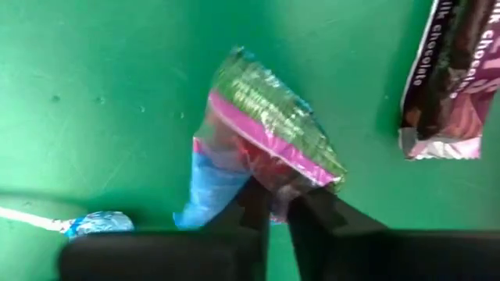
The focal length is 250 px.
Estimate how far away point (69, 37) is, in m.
0.073
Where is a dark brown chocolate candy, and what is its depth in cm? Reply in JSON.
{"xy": [445, 79], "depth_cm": 7.8}
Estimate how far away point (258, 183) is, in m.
0.086
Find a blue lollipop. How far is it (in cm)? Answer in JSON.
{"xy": [98, 222], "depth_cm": 10.1}
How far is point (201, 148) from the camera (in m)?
0.086
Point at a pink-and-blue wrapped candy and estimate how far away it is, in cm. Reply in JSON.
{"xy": [258, 133], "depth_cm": 7.7}
